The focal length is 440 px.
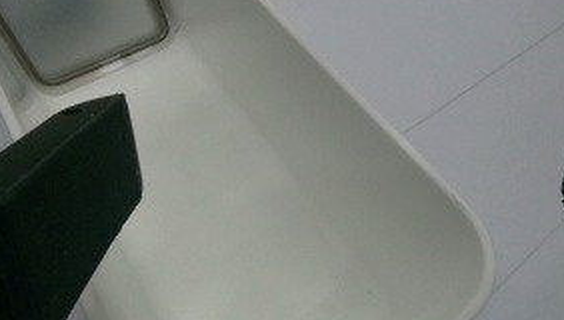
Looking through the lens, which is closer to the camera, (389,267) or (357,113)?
(357,113)

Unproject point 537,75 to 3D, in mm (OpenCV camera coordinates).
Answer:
(169, -56, 271)

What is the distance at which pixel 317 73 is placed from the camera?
153 millimetres

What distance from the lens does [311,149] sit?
0.19 metres

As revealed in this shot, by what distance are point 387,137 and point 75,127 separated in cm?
8.9

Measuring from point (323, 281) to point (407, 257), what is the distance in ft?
0.17

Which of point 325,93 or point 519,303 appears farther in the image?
point 519,303

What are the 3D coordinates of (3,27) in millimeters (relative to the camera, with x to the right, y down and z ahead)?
(-139, -67, 230)

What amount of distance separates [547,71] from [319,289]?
21.3 cm

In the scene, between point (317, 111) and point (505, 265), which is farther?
point (505, 265)

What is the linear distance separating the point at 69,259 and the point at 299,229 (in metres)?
0.15

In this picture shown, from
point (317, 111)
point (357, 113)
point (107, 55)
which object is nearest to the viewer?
point (357, 113)

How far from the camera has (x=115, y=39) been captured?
26.3 cm

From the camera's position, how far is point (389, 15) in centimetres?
29.4

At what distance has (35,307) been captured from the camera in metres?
0.07

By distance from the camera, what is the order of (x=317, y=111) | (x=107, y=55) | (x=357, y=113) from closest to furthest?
1. (x=357, y=113)
2. (x=317, y=111)
3. (x=107, y=55)

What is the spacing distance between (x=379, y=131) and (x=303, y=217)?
0.09 metres

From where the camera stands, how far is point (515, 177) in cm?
23.3

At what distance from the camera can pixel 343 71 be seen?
268 millimetres

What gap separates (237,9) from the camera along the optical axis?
185mm

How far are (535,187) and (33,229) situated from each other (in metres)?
0.24

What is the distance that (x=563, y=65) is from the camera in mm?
276

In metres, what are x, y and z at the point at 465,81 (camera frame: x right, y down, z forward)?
(0.117, -0.051, 0.267)
